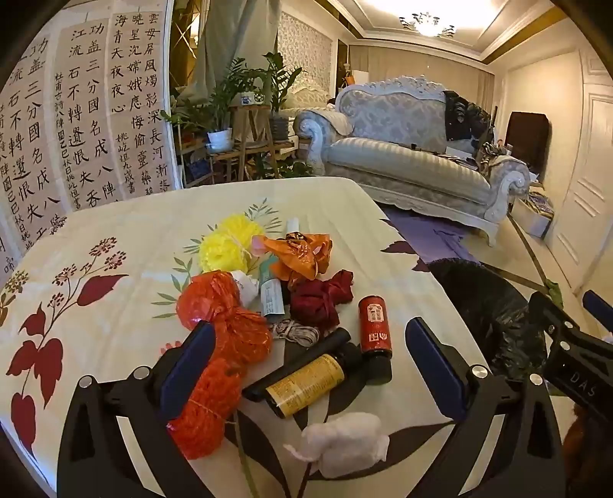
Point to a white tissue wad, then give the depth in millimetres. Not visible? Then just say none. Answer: <345, 441>, 89 mm
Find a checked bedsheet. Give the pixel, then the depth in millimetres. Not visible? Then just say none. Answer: none
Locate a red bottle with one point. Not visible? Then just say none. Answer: <374, 326>
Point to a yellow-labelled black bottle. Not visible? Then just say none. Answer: <307, 379>
